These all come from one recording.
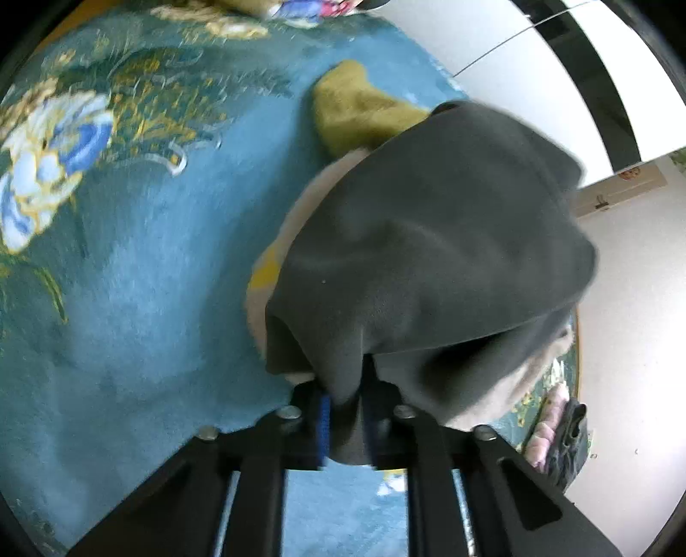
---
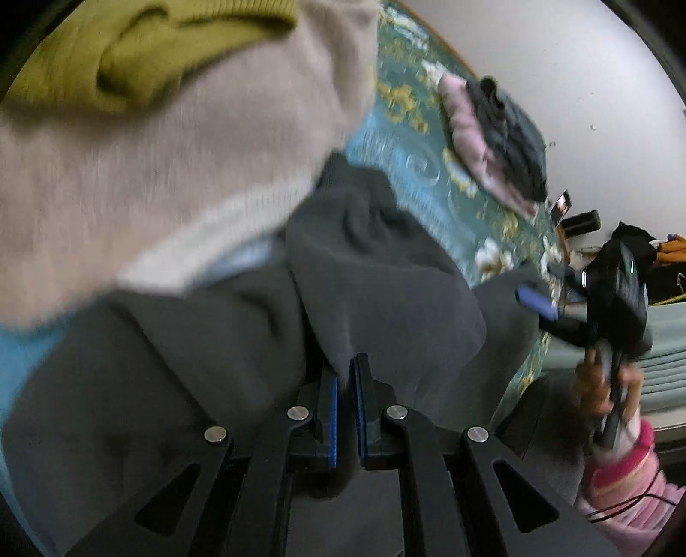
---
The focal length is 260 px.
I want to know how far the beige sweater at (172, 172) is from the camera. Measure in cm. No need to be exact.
about 14 cm
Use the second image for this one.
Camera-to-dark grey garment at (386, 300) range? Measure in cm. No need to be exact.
about 15 cm
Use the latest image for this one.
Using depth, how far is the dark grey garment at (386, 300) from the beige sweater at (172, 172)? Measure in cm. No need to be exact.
about 17 cm
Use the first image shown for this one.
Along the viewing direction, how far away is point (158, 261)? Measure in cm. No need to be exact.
about 15 cm
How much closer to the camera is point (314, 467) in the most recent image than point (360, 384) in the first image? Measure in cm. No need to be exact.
3 cm
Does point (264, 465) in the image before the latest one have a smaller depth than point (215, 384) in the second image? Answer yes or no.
yes
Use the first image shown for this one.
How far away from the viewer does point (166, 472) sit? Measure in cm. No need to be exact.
about 5 cm
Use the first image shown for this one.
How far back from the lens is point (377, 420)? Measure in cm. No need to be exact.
about 8 cm
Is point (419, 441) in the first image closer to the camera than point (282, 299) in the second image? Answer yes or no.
yes
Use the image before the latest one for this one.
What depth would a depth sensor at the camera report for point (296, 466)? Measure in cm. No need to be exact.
about 6 cm
